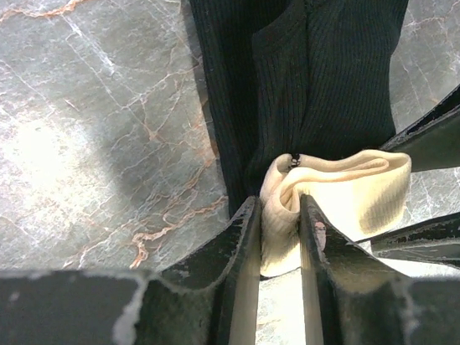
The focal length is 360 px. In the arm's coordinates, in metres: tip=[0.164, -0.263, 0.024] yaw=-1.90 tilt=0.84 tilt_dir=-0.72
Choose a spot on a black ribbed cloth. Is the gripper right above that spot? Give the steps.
Black ribbed cloth: pixel (297, 16)
Spot straight below the gripper: (279, 204)
Offset right in the picture ≈ 0.005 m
Offset up in the picture ≈ 0.073 m
Picture right, in the arm's axes = (cos(yaw), sin(yaw)) = (cos(-1.90), sin(-1.90)) = (-0.323, -0.946)
Picture up, in the arm's axes = (-sin(yaw), cos(yaw)) = (0.946, -0.323)
Move = offset right × picture right + offset up × picture up = 0.005 × (-0.323, -0.946) + 0.073 × (0.946, -0.323) = (0.067, -0.028) m
Target = tip + move = (0.164, -0.263) + (0.067, -0.028) = (0.231, -0.291) m
Length of the move = √(0.067² + (-0.028)²) = 0.073 m
Lined up (within 0.02 m)? 0.073 ≥ 0.02, so no
